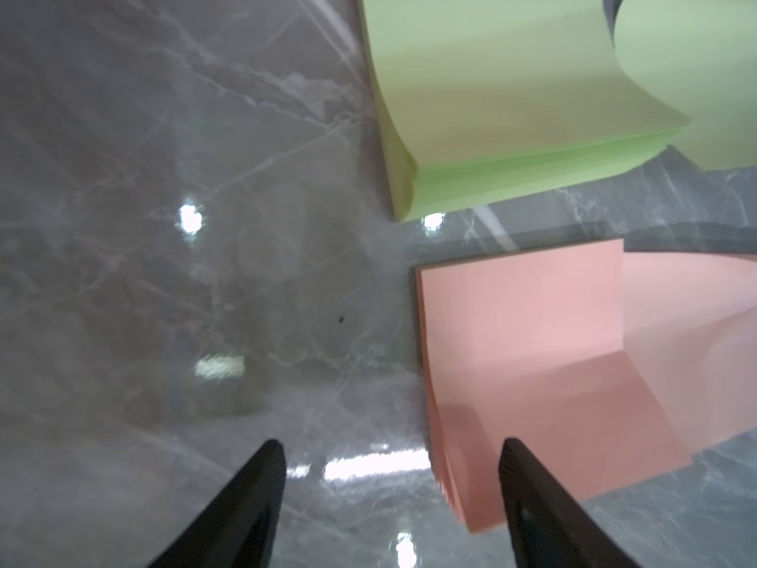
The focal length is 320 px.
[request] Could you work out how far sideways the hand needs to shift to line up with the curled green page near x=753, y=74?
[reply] Right by 130 millimetres
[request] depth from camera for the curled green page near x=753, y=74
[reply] 116 millimetres
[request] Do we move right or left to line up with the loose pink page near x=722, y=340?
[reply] Right
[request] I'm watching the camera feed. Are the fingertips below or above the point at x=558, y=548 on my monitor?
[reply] Above
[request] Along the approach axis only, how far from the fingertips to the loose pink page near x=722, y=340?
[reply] 46 millimetres
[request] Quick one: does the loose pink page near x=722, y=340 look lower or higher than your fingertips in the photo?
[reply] Higher
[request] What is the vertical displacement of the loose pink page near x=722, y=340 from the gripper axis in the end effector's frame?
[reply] Up by 4 millimetres
